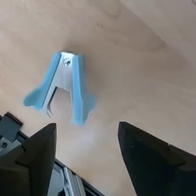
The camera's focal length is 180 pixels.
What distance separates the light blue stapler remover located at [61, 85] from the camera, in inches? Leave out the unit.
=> 5.1
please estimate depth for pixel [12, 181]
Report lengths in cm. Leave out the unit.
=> 4.2
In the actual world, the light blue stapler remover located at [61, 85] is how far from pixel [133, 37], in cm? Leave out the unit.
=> 5.8
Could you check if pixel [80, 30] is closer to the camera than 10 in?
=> yes
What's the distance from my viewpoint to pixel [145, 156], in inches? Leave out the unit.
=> 3.1
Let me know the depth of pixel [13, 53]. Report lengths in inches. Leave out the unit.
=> 5.7
